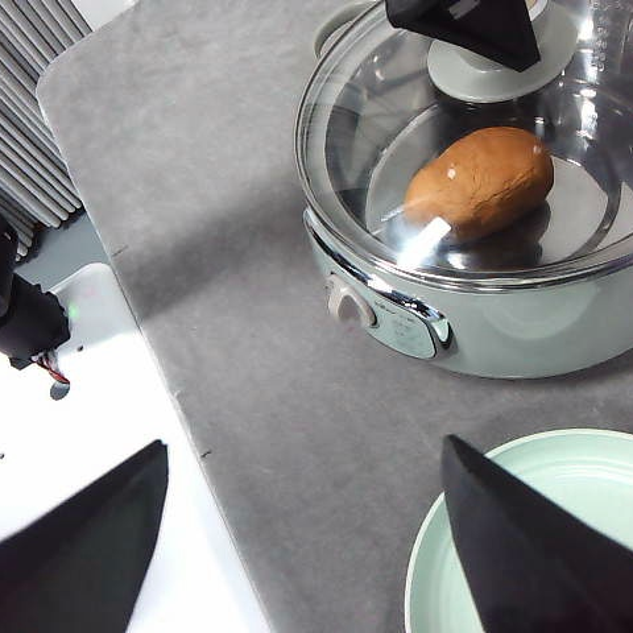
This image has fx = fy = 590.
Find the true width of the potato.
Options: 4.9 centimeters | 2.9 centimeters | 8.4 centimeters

8.4 centimeters

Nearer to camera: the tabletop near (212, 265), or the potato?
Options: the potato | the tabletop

the potato

